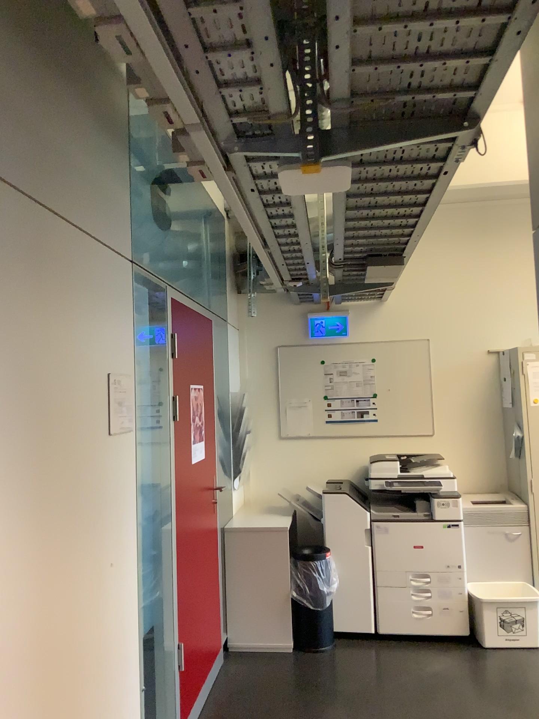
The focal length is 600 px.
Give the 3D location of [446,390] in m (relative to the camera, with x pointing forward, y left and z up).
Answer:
(4.64, -1.38, -0.30)

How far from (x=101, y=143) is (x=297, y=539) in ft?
9.25

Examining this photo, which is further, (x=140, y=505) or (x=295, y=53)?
(x=140, y=505)

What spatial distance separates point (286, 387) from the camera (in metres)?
4.77

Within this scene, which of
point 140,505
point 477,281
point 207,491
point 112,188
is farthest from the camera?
point 477,281

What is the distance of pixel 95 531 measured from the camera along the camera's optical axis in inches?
74.7

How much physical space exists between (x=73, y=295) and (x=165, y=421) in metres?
1.17

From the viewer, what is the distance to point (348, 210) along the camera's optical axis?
243cm

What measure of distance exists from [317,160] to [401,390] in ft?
10.5

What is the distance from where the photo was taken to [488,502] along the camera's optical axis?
13.3ft

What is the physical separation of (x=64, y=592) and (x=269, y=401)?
3182mm

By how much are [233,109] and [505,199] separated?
3688mm

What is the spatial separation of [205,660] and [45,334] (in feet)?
7.46

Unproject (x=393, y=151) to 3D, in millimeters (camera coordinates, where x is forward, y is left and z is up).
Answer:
(1769, -369, 592)

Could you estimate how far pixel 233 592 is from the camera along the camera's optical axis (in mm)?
3848

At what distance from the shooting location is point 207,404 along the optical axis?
356 cm

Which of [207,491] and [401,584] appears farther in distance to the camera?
[401,584]

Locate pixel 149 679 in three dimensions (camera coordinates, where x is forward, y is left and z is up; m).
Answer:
(2.28, 0.46, -1.25)

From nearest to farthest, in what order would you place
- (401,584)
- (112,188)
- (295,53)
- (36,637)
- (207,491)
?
(295,53) → (36,637) → (112,188) → (207,491) → (401,584)

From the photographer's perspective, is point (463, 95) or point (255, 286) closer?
point (463, 95)

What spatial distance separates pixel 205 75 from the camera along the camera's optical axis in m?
1.35

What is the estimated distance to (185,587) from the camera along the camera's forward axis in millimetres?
2963

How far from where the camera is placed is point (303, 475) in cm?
473
